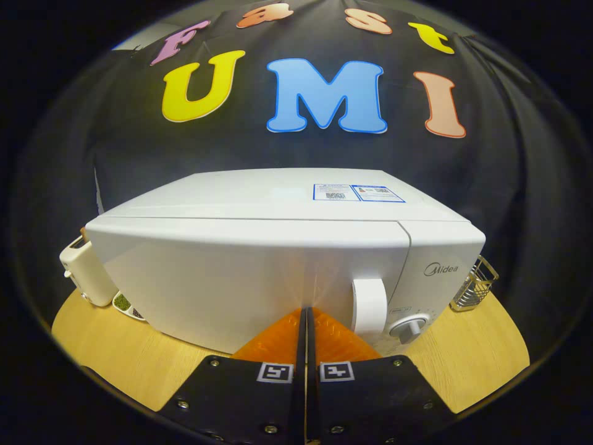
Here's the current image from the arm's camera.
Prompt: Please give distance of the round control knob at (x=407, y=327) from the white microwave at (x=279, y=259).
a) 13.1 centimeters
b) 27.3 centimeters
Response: a

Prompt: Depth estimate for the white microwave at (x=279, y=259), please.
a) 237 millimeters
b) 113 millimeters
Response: b

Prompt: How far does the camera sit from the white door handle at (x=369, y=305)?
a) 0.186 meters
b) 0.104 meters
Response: b

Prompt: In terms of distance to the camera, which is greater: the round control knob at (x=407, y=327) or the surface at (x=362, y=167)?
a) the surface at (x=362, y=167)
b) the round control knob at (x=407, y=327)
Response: a

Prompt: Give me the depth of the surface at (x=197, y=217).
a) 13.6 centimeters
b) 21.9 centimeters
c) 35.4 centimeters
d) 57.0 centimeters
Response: a

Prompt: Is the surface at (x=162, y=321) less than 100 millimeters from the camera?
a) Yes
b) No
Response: b

